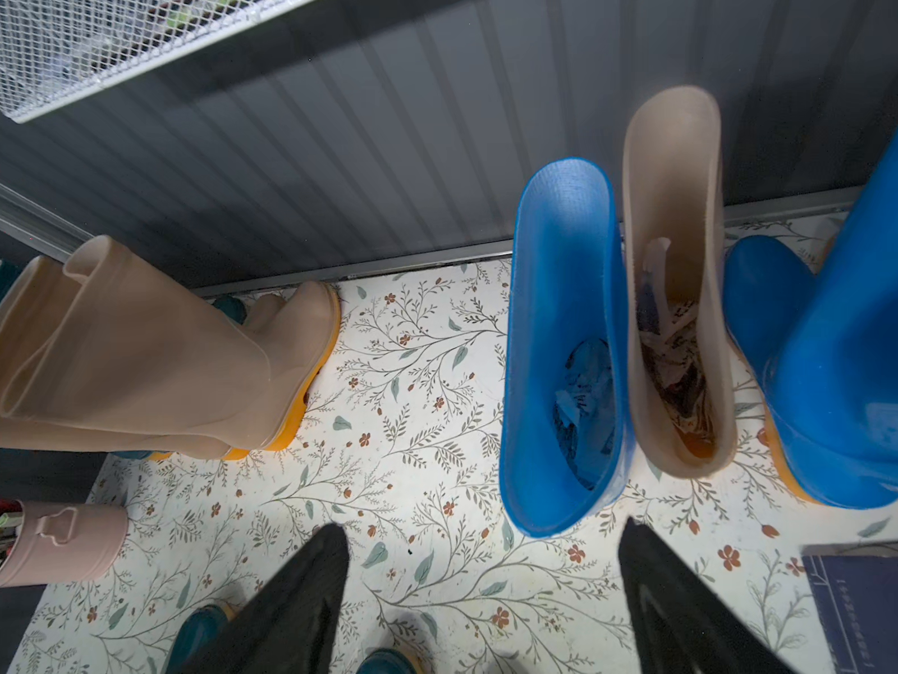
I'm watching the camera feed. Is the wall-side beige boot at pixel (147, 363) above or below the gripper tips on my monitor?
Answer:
Above.
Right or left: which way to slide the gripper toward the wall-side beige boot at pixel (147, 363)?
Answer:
left
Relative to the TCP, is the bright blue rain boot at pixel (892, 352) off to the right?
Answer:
Yes.
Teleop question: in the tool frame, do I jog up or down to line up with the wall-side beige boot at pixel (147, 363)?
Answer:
down
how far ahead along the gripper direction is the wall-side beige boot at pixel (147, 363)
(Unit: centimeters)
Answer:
23.8
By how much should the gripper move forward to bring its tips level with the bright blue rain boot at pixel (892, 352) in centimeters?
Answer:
11.5
